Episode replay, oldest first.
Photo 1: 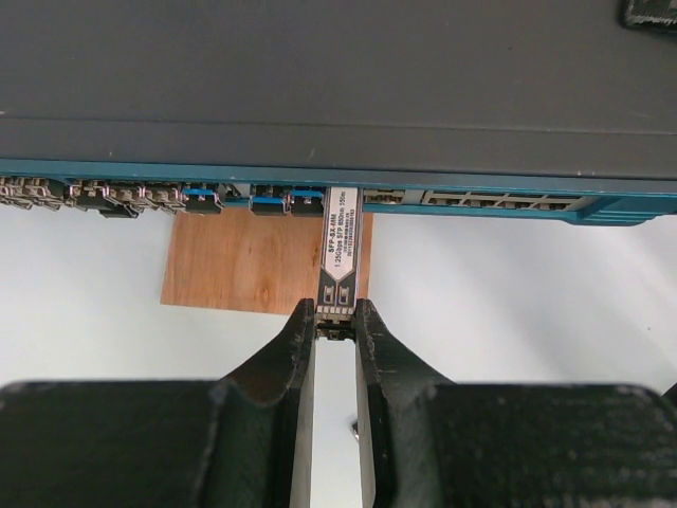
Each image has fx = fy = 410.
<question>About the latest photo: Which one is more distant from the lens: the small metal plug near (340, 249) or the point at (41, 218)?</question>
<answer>the point at (41, 218)</answer>
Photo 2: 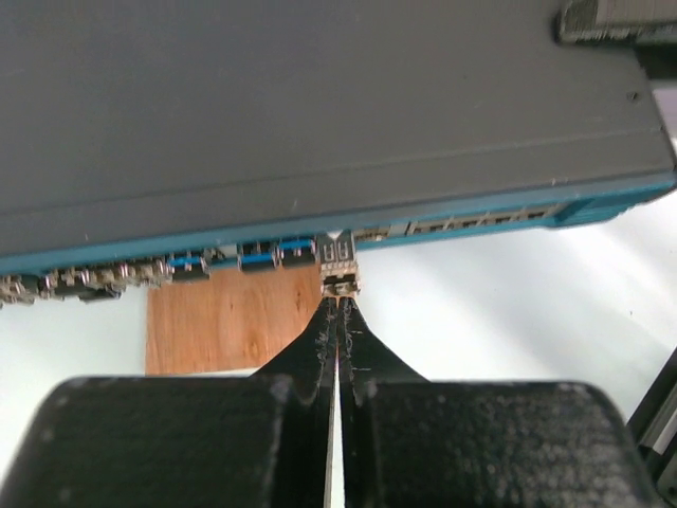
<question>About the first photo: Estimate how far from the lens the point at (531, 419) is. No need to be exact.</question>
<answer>0.03 m</answer>
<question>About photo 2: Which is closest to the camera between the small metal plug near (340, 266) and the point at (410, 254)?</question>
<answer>the small metal plug near (340, 266)</answer>
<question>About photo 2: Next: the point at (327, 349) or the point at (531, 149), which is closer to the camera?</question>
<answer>the point at (327, 349)</answer>
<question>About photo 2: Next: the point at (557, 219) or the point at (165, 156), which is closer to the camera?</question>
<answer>the point at (165, 156)</answer>
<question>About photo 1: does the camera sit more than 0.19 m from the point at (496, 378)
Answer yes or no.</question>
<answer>yes</answer>
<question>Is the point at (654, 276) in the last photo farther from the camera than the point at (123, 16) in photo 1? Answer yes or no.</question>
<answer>yes</answer>
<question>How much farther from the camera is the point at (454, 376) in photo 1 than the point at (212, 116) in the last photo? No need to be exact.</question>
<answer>0.27 m</answer>
